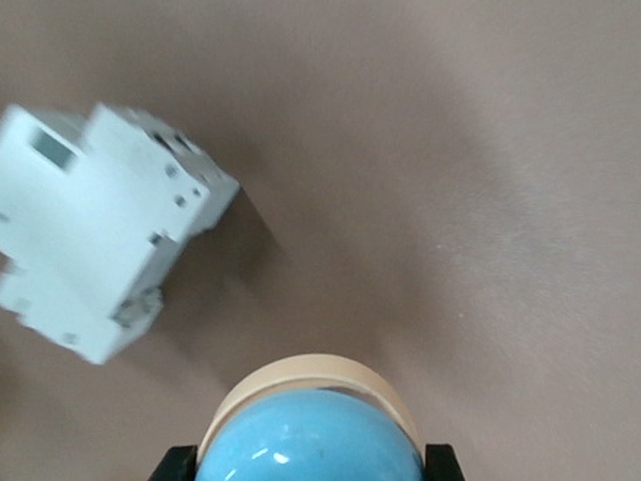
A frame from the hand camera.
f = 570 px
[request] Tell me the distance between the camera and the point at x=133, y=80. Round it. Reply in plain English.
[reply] Roughly 21 centimetres.
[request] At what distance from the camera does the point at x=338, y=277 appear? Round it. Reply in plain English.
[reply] Its depth is about 21 centimetres.
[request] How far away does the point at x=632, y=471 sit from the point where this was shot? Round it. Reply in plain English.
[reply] 20 centimetres from the camera.
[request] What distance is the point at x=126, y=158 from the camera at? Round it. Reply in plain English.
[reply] Somewhere near 18 centimetres.
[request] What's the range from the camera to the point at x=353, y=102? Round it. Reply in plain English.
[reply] Looks like 20 centimetres.
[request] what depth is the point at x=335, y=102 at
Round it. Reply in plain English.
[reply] Around 20 centimetres.
